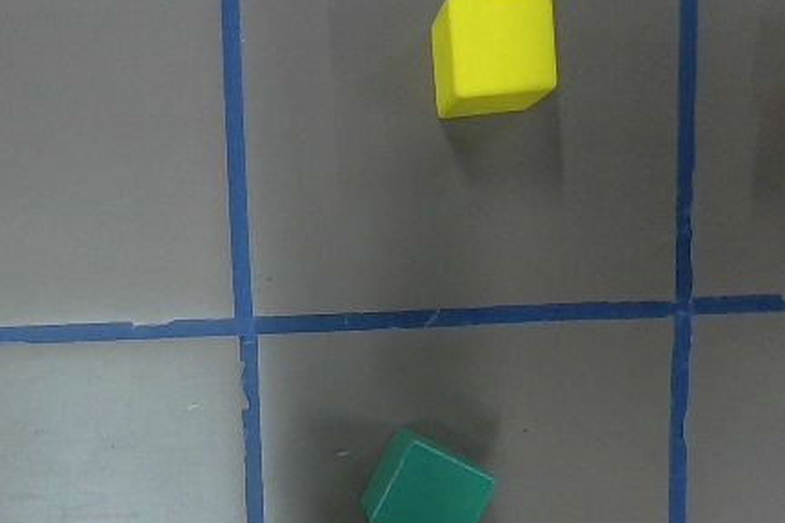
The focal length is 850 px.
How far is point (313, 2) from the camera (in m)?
0.450
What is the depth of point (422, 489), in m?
0.441
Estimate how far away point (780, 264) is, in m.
0.461
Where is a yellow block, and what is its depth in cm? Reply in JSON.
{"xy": [493, 37], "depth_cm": 41.5}
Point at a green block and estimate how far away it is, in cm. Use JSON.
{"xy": [426, 498], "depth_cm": 44.2}
